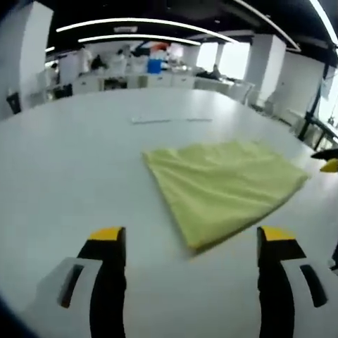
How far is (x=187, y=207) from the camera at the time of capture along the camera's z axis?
218 mm

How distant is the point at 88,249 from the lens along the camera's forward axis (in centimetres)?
7.3

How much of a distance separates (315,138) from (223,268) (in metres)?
2.311

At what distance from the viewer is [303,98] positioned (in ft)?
8.418

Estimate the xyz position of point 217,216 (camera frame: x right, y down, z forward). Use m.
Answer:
(0.069, 0.070, 0.204)

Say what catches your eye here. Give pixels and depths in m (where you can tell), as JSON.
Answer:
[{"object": "yellow folded garment", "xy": [223, 185], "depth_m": 0.255}, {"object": "white table", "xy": [44, 163]}]

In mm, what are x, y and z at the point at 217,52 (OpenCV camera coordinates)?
(1724, -4648, 4397)

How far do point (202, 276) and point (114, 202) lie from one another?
0.527 feet

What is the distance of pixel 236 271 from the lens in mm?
140

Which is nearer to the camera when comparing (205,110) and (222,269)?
(222,269)

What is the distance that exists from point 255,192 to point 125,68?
233.4cm

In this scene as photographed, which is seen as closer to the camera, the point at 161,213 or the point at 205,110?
the point at 161,213

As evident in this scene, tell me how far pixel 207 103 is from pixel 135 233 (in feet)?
2.435

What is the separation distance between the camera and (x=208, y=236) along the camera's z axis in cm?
17.9

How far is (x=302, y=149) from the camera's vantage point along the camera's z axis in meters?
0.446

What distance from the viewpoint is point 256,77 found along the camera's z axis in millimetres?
3155

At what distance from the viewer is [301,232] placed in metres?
0.169

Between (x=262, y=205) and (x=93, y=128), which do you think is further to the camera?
(x=93, y=128)
